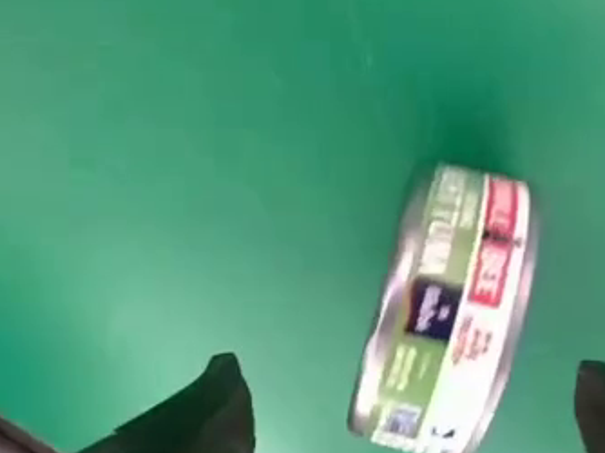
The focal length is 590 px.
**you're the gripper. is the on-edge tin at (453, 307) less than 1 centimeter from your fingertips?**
No.

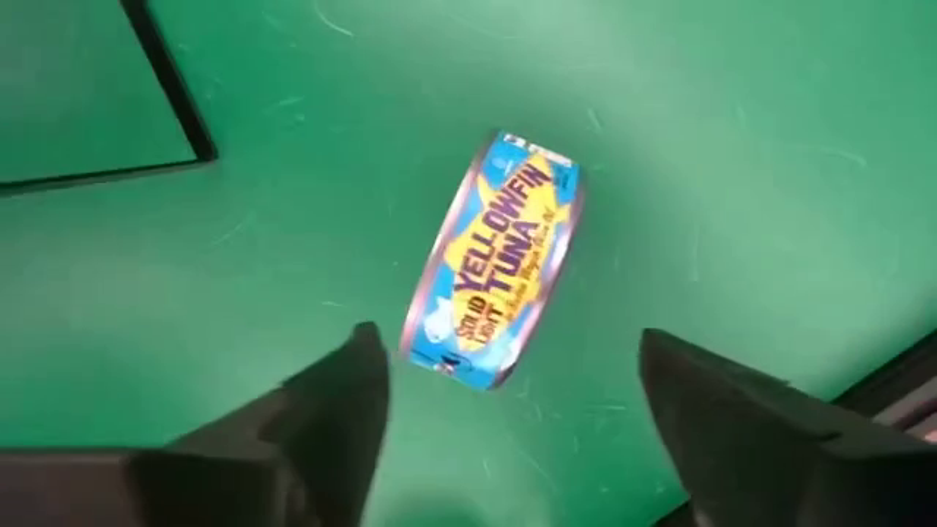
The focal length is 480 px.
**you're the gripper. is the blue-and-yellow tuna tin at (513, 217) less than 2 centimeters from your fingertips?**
No.

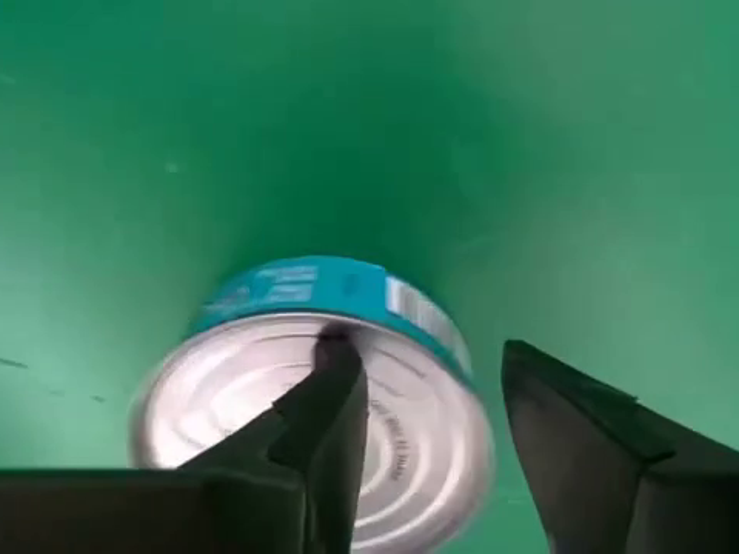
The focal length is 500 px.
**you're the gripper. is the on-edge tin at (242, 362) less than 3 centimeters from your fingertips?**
No.

